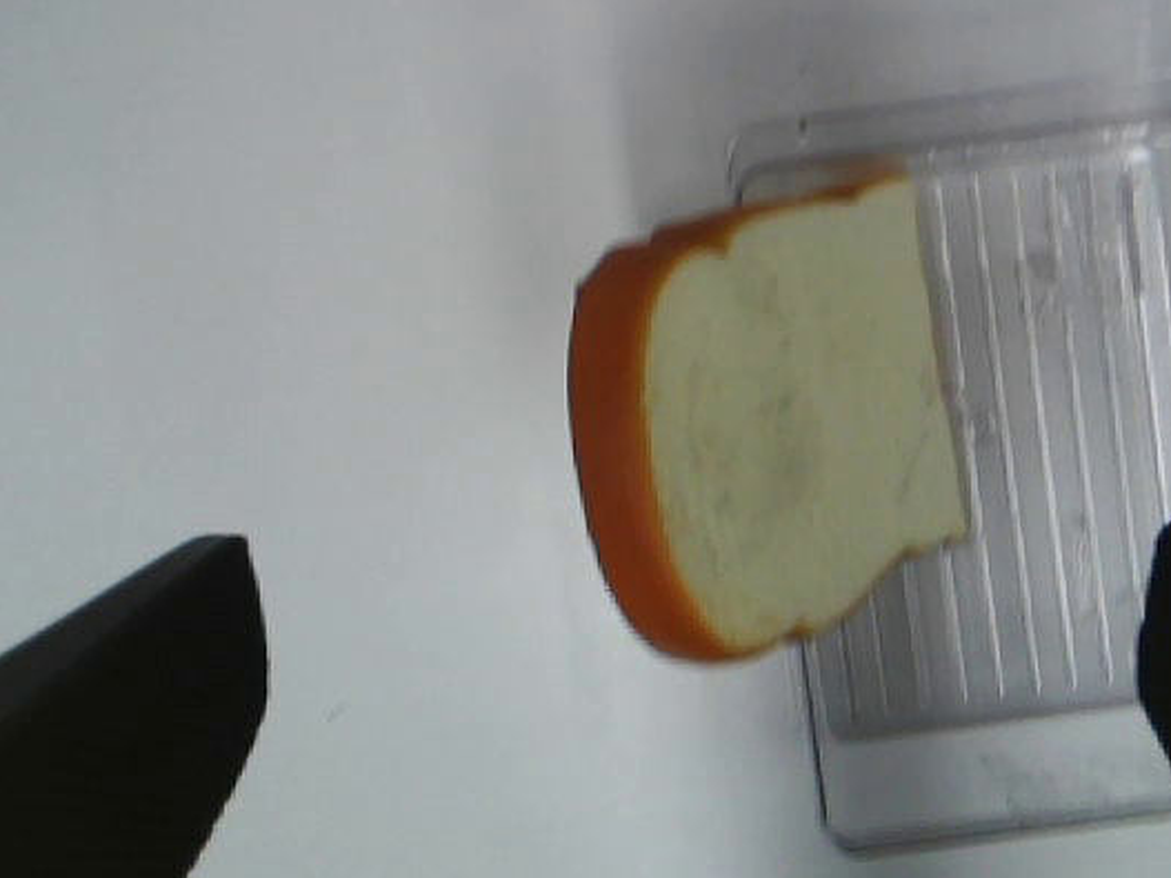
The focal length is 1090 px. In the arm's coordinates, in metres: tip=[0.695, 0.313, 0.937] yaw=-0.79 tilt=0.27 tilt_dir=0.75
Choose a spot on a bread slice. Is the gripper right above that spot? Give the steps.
Bread slice: pixel (763, 434)
Spot straight below the gripper: (689, 438)
Offset right in the image ~ 0.016 m
Offset up in the image ~ -0.004 m
Image right, in the arm's axes = (cos(yaw), sin(yaw)) = (cos(-0.79), sin(-0.79)) = (0.704, -0.710)
Image up, in the arm's axes = (-sin(yaw), cos(yaw)) = (0.710, 0.704)
Move = offset right * image right + offset up * image up = 0.016 * (0.704, -0.710) + (-0.004) * (0.710, 0.704) = (0.008, -0.014) m
Target = tip + move = (0.695, 0.313) + (0.008, -0.014) = (0.703, 0.299) m
Distance to move = sqrt(0.008**2 + (-0.014)**2) = 0.016 m
Lined up (within 0.02 m)? 0.016 < 0.02, so yes
